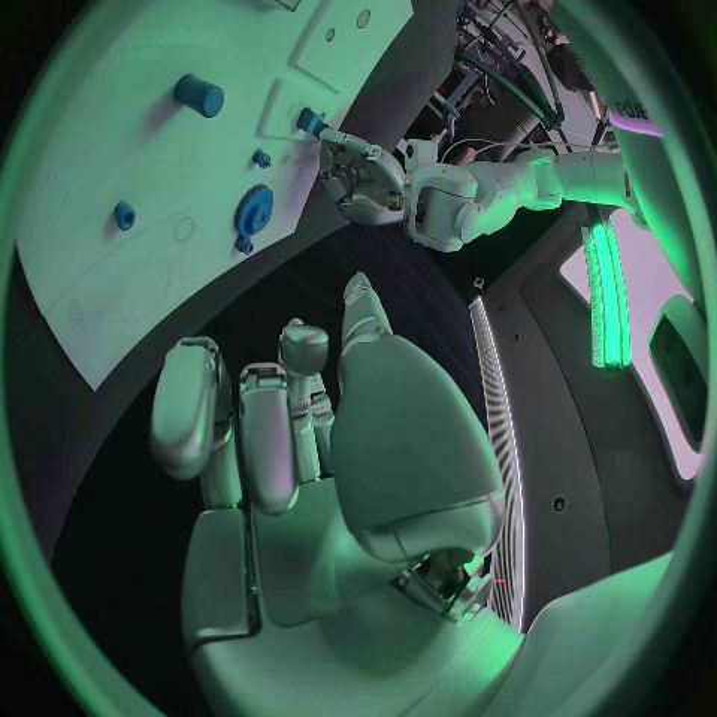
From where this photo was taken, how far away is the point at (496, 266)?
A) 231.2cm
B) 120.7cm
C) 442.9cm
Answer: A
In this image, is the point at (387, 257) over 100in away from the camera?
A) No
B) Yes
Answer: A
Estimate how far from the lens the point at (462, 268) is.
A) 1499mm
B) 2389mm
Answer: B
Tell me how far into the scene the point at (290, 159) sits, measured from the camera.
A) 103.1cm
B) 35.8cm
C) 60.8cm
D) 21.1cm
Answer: D
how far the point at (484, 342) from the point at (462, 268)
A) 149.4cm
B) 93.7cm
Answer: B
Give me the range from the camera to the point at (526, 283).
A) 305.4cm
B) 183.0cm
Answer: B
